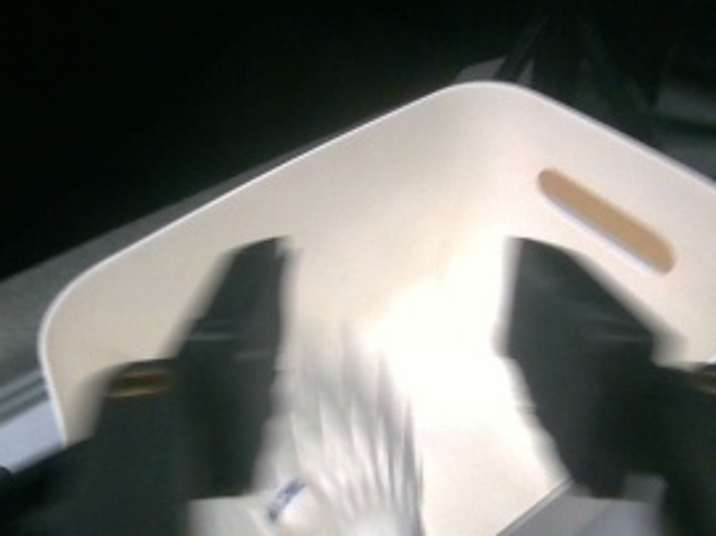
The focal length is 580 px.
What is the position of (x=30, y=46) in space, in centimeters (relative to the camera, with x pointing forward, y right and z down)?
(98.5, -58.1, -39.4)

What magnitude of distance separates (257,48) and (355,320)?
100.8cm

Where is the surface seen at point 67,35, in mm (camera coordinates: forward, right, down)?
(1006, -525, -420)

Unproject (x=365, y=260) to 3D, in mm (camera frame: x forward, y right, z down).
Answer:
(350, 5, -5)

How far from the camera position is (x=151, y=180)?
1.274 metres

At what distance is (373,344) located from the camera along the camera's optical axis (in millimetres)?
376

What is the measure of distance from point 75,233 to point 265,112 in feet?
1.666

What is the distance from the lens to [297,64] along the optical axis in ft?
4.234

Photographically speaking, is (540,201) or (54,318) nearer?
(54,318)

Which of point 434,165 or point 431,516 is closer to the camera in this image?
point 431,516

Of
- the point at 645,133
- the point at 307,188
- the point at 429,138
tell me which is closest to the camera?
the point at 307,188

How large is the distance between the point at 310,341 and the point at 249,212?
0.362ft

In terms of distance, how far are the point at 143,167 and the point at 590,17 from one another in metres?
1.077

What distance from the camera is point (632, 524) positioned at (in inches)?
11.48

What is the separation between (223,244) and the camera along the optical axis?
0.280 meters

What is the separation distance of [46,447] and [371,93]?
4.095 feet

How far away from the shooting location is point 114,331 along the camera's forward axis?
0.267 m

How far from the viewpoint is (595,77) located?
1398 mm

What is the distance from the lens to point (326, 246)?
0.325 m

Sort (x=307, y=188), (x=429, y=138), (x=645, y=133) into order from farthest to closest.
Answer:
(x=645, y=133), (x=429, y=138), (x=307, y=188)

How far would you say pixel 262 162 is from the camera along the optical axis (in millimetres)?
1404

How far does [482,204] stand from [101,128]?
1014 mm
